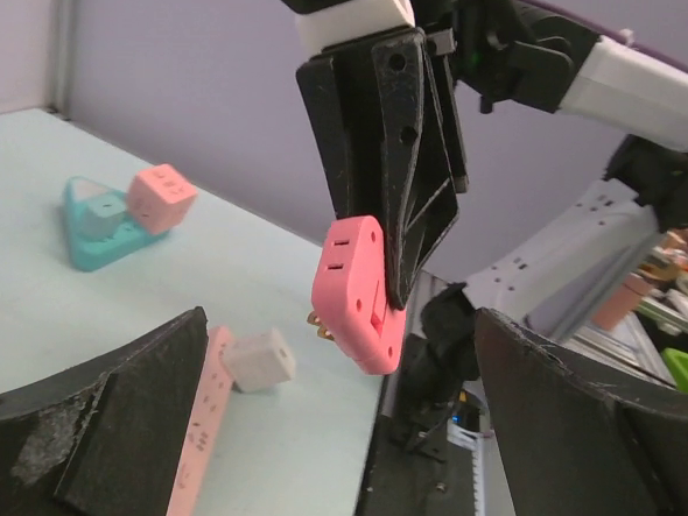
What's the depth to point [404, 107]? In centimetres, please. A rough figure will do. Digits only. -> 21
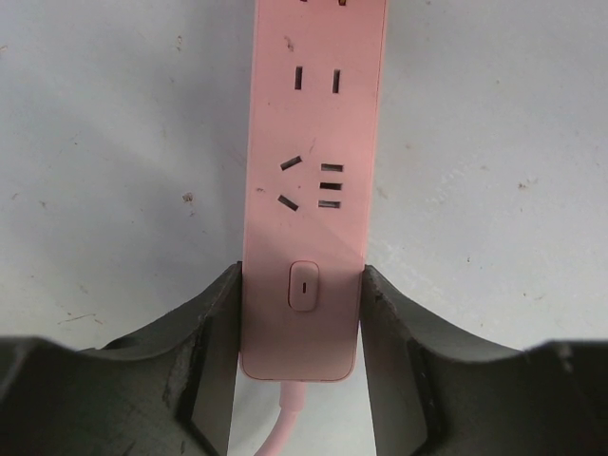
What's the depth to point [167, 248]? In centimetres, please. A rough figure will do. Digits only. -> 15
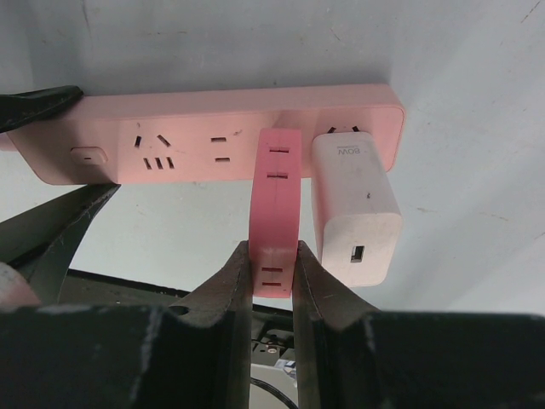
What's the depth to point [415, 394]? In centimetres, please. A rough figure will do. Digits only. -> 3
